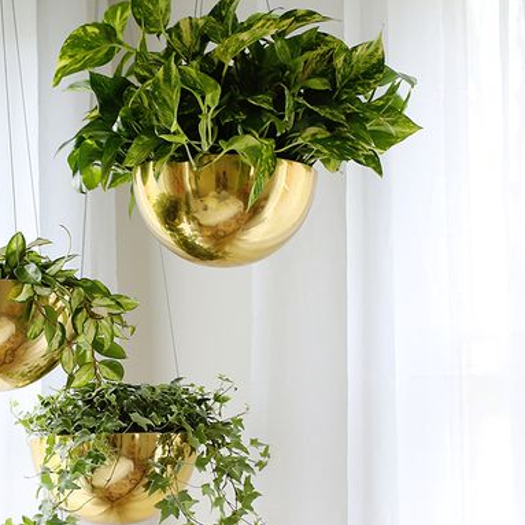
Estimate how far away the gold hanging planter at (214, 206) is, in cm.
168.1
